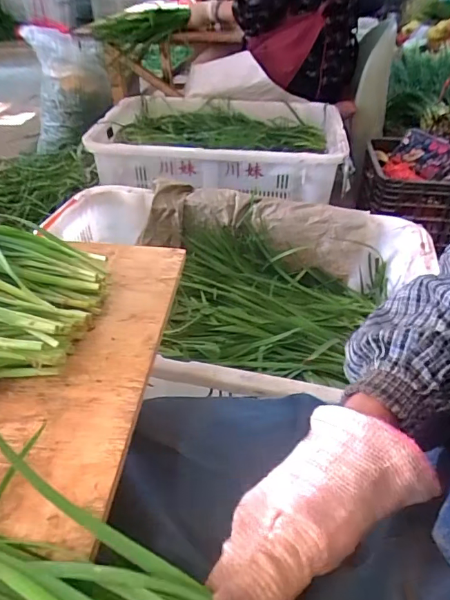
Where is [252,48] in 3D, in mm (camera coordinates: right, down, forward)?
(99, -913, 1664)

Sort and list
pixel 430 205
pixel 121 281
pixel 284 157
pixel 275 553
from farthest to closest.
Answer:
pixel 430 205, pixel 284 157, pixel 121 281, pixel 275 553

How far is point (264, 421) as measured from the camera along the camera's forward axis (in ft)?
1.358

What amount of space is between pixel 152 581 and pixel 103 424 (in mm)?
120

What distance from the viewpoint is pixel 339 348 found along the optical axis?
2.542 feet

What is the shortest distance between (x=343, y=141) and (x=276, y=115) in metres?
0.413

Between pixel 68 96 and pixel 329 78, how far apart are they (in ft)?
3.300

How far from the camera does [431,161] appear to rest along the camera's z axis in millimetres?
1293

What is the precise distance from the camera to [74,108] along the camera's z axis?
1843 millimetres

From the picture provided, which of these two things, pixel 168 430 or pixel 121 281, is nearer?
pixel 168 430

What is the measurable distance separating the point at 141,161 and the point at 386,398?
3.433ft

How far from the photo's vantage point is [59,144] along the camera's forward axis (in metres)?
1.947

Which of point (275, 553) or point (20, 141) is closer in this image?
point (275, 553)

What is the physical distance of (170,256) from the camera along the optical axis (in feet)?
1.590

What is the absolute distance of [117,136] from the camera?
1.385 meters

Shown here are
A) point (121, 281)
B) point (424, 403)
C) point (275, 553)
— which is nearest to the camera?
point (275, 553)

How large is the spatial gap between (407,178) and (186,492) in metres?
1.134

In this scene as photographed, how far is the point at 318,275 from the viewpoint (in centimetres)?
93.0

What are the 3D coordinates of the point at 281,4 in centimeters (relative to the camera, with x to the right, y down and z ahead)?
(20.9, -108.5, 168.2)

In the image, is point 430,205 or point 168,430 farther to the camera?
point 430,205

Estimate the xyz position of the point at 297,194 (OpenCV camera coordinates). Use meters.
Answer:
(0.187, -0.274, 1.191)

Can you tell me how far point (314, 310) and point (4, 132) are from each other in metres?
2.219

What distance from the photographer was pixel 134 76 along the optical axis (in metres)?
1.882
